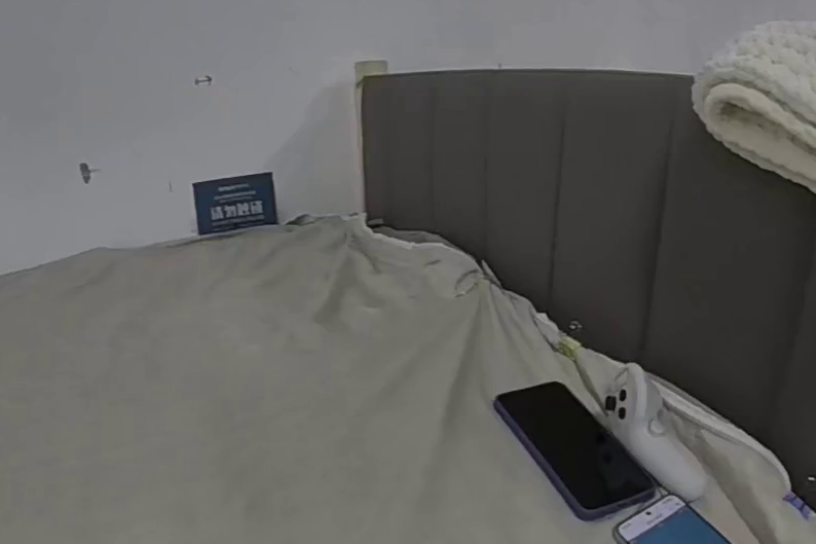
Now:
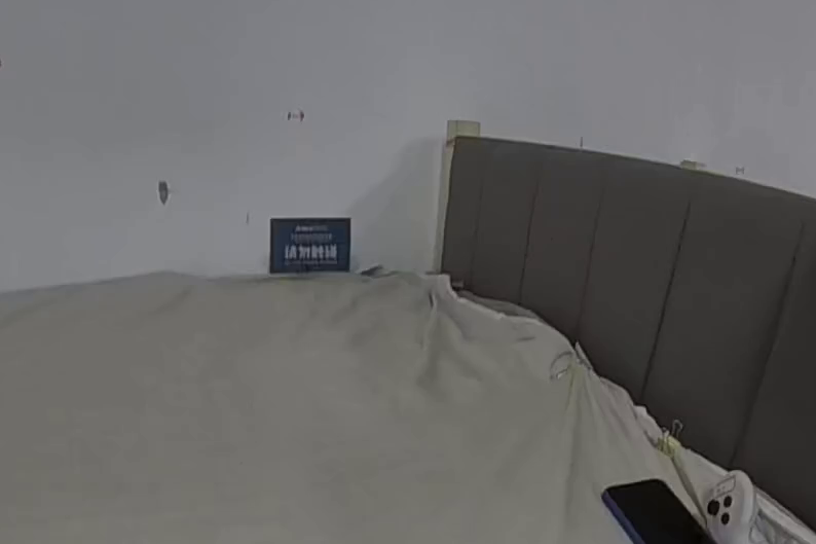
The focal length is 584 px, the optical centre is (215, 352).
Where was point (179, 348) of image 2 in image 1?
[97, 316]
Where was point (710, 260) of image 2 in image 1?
[591, 156]
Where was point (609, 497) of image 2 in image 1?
[501, 403]
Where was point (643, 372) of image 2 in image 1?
[546, 280]
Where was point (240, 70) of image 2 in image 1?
[142, 45]
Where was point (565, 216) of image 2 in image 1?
[459, 137]
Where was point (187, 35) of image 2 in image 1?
[86, 20]
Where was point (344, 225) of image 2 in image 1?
[266, 180]
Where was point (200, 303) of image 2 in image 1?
[125, 273]
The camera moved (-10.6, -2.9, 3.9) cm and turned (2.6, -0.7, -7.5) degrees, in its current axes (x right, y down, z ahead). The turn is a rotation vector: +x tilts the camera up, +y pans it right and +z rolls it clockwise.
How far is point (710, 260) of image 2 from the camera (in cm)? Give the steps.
Same point in image 1: (591, 156)
Lens distortion: too large to triangulate
Depth by eye ≈ 46.6 cm
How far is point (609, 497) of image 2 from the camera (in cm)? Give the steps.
Same point in image 1: (501, 403)
Lens distortion: too large to triangulate
Depth by eye ≈ 44.7 cm
